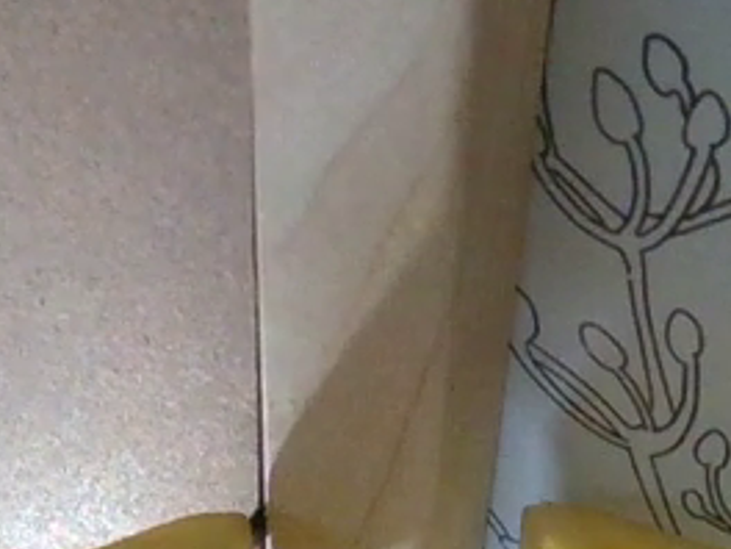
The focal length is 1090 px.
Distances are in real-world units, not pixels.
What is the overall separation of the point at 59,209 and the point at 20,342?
21 mm

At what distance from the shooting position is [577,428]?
0.302 ft

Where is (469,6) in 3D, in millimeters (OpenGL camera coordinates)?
(7, 17, -68)

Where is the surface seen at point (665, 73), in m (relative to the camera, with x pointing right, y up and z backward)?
(0.020, 0.013, -0.071)

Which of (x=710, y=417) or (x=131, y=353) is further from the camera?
(x=131, y=353)

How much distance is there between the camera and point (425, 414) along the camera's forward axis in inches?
3.45

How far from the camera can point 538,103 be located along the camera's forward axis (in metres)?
0.08

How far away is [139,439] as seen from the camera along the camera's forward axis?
0.12 meters

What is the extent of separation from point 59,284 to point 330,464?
1.52 inches

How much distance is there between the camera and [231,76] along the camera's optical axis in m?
0.09

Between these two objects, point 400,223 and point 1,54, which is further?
point 1,54

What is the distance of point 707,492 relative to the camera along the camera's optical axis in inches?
3.53

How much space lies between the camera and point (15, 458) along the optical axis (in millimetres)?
135

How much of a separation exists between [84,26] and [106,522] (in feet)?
0.22

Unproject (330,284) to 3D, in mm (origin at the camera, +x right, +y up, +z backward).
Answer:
(-3, -1, -82)

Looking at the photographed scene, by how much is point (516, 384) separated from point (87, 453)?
0.191ft

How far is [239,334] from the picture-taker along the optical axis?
0.347 ft

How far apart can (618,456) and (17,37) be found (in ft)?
0.21

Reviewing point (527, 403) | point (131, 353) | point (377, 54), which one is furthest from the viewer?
point (131, 353)

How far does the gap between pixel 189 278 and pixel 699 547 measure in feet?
0.17

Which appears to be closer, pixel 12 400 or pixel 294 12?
pixel 294 12

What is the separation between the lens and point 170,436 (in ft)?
0.39

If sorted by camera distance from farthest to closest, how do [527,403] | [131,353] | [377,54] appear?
1. [131,353]
2. [527,403]
3. [377,54]
